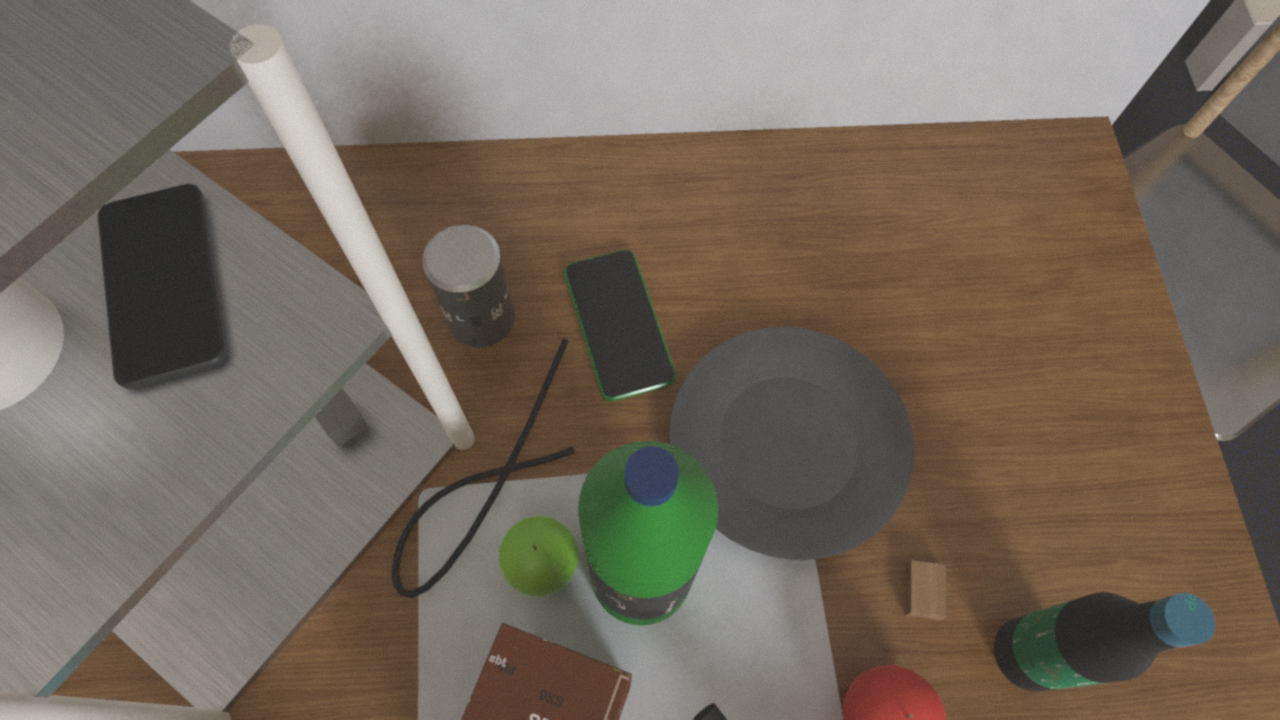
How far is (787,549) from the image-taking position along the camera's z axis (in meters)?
0.763

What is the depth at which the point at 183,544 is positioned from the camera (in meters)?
0.520

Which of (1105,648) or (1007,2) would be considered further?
(1007,2)

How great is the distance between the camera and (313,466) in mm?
788

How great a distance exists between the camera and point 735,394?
0.830 meters

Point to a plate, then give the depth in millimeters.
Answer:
(796,441), 814 millimeters

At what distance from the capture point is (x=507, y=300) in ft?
2.663

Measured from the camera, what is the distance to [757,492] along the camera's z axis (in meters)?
0.794

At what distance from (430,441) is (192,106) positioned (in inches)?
19.13

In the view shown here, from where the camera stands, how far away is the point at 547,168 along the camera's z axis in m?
0.935

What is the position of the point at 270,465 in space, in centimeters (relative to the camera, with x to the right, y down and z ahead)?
(-33.0, 9.4, 78.8)

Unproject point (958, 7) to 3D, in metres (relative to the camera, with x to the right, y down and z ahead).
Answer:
(0.294, -0.325, 0.814)

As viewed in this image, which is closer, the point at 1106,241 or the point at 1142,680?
the point at 1142,680

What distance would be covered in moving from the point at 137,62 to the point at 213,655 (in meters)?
0.541

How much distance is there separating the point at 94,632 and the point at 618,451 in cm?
31.4

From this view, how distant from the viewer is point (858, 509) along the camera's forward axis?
2.564 feet

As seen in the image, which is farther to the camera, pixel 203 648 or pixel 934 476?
pixel 934 476

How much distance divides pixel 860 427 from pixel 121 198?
625mm
